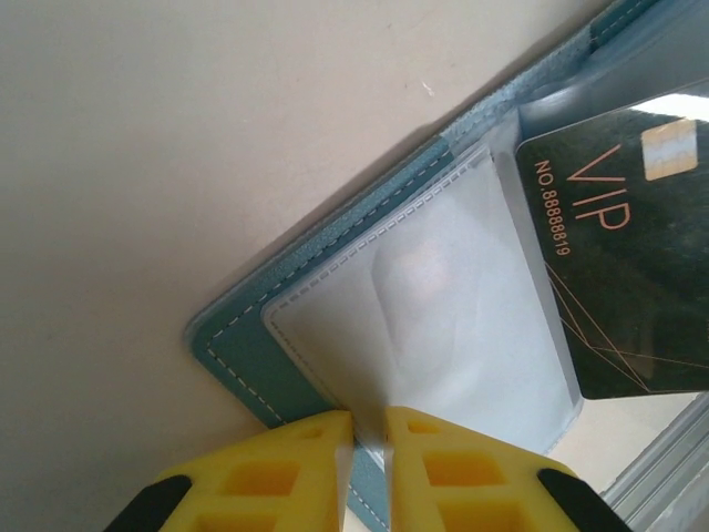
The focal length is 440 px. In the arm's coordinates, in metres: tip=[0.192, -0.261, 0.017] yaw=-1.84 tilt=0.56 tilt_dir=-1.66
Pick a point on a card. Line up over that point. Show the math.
Card: at (616, 182)
Where the gripper would land: (361, 426)
Error right in the image: about 0.051 m
Error up in the image: about 0.049 m
Image right, in the arm's axes = (cos(yaw), sin(yaw)) = (cos(-1.84), sin(-1.84)) = (-0.266, -0.964)
Image up, in the arm's axes = (-sin(yaw), cos(yaw)) = (0.964, -0.266)
Move = error right * image right + error up * image up = 0.051 * (-0.266, -0.964) + 0.049 * (0.964, -0.266) = (0.034, -0.062) m
Target = tip + move = (0.192, -0.261) + (0.034, -0.062) = (0.226, -0.323) m
Length of the move = sqrt(0.034^2 + (-0.062)^2) = 0.071 m
Already lined up (within 0.02 m)? 0.071 >= 0.02, so no
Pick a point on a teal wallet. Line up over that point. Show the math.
Teal wallet: at (362, 318)
Where the gripper would land: (361, 426)
Error right in the image: about 0.000 m
Error up in the image: about 0.026 m
Image right, in the arm's axes = (cos(yaw), sin(yaw)) = (cos(-1.84), sin(-1.84)) = (-0.266, -0.964)
Image up, in the arm's axes = (-sin(yaw), cos(yaw)) = (0.964, -0.266)
Move = error right * image right + error up * image up = 0.000 * (-0.266, -0.964) + 0.026 * (0.964, -0.266) = (0.025, -0.007) m
Target = tip + move = (0.192, -0.261) + (0.025, -0.007) = (0.217, -0.268) m
Length of the move = sqrt(0.025^2 + (-0.007)^2) = 0.026 m
Already lined up (within 0.02 m)? 0.026 >= 0.02, so no
